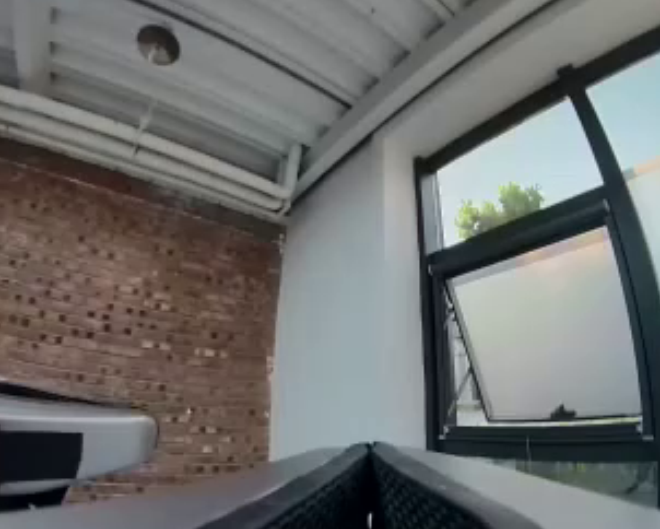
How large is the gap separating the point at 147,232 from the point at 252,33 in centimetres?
128.2

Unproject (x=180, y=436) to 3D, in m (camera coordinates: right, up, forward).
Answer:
(-0.878, -0.963, 1.708)

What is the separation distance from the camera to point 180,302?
1959mm

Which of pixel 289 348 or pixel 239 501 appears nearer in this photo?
pixel 239 501

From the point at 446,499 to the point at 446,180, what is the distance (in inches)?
73.23

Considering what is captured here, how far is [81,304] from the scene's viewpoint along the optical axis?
1632 millimetres

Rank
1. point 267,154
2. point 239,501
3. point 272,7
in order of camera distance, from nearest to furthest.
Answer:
point 239,501
point 272,7
point 267,154

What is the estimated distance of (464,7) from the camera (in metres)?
1.249

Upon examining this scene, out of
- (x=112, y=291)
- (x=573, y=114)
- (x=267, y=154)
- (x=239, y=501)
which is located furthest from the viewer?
(x=267, y=154)

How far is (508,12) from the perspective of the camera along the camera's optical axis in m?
1.060

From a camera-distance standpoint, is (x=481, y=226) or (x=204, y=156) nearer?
(x=481, y=226)

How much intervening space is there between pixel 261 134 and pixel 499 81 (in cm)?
147.7

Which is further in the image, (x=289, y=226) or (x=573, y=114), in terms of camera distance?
(x=289, y=226)

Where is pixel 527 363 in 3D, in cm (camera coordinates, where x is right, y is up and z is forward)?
(88.3, -44.8, 128.7)

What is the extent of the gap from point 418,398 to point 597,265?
927 mm

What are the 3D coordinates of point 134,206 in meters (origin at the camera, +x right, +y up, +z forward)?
(-1.228, 0.367, 1.955)

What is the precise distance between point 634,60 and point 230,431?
2804 mm

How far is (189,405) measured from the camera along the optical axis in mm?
1792

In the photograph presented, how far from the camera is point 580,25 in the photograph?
944mm

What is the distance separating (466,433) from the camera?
1.173 meters

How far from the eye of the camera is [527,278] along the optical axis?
1.268 meters

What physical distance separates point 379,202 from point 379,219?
0.330 ft

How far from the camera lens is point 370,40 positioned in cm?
147.8
